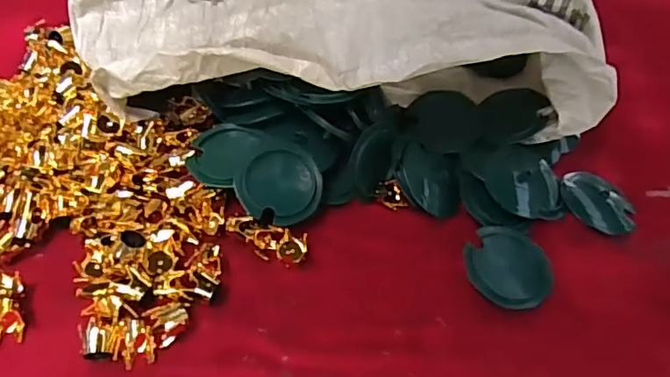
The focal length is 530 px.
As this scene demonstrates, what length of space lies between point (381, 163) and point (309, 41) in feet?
0.427

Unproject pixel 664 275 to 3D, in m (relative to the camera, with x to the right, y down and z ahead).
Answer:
(0.291, 0.077, 0.471)

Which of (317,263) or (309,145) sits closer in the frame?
(317,263)

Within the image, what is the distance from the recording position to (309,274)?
43.8 centimetres

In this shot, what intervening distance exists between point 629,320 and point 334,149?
289mm

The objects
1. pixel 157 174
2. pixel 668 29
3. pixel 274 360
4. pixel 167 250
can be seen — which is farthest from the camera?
pixel 668 29

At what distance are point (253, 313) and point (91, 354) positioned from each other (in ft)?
0.385

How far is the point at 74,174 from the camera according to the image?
18.64 inches

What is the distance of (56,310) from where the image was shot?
15.90 inches

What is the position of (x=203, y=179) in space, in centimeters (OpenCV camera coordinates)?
(-11.9, -0.8, 48.2)

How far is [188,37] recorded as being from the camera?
50.3 cm

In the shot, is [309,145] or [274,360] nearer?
[274,360]

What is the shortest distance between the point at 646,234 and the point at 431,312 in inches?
9.45

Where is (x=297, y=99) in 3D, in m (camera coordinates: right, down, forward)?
(-0.034, -0.081, 0.483)

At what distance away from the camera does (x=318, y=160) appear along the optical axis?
1.610 feet

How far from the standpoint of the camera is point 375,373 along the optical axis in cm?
39.6

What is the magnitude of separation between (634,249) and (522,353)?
0.557 ft

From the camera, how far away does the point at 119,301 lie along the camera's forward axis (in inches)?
15.74

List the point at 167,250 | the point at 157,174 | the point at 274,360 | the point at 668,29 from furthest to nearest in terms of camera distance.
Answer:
the point at 668,29 → the point at 157,174 → the point at 167,250 → the point at 274,360

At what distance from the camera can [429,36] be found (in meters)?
0.467

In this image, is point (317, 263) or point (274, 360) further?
point (317, 263)

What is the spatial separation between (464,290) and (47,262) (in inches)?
13.35

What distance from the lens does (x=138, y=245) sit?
1.379ft
